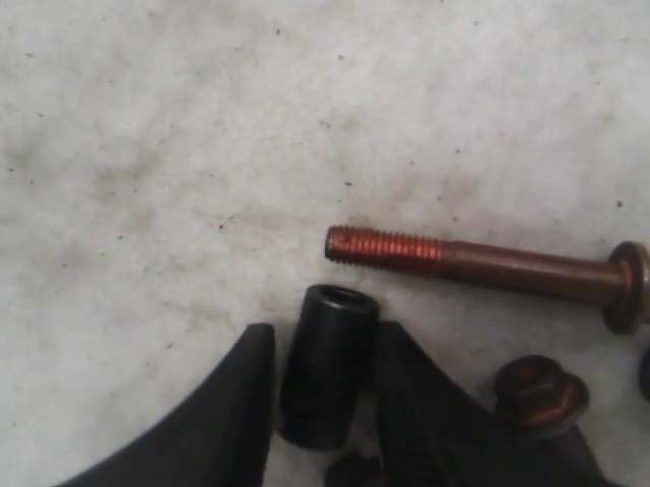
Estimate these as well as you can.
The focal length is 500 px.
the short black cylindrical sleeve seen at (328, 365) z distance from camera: 110mm.
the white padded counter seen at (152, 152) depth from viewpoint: 124mm.
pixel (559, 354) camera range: 119mm.
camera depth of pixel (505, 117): 116mm.
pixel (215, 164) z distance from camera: 123mm.
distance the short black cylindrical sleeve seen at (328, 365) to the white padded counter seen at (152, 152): 67mm.
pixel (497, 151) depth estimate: 117mm.
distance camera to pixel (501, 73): 115mm.
